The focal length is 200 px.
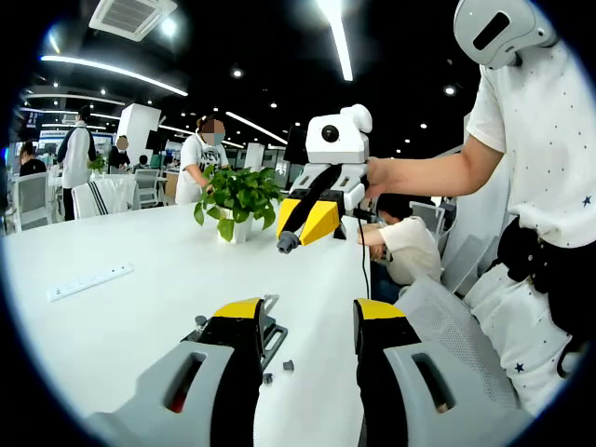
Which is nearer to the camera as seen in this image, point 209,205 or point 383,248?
point 209,205

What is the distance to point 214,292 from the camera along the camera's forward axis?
397 mm

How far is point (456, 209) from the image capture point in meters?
2.164

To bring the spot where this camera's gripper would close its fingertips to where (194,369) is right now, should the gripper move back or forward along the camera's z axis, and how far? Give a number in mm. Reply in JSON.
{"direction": "back", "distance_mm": 69}

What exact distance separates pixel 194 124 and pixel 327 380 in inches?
262.83

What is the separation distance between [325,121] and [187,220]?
908 millimetres

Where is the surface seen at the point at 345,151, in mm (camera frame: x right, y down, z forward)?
(49, -82, 231)

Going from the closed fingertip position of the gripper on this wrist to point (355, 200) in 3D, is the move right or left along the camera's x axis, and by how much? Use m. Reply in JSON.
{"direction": "right", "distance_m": 0.050}

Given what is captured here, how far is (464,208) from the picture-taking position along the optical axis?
80.25 inches

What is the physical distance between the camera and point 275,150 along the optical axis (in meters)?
5.816

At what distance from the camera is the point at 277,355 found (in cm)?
26.5

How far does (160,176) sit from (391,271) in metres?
3.915

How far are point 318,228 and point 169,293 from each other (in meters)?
0.387

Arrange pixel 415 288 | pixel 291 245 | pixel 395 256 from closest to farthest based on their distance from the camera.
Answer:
pixel 291 245 → pixel 415 288 → pixel 395 256

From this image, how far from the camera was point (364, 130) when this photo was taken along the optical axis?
0.232 meters

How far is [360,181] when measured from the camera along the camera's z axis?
213 mm

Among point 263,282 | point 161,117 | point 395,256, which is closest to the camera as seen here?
point 263,282

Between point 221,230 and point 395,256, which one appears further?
point 395,256

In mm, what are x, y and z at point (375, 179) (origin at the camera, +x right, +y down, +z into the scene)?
(104, -56, 274)

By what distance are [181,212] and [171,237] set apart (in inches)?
16.89

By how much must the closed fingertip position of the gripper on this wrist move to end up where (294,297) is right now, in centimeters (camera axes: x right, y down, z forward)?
(-2.9, 13.7, 33.6)

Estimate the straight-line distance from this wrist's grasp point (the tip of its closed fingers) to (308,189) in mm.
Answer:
137

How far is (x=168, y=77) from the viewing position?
2.621 m

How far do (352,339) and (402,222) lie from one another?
784mm

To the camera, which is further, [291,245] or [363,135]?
[363,135]

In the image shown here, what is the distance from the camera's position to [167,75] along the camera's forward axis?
253.6cm

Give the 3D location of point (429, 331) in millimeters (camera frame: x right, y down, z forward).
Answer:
(201, 186, 231)
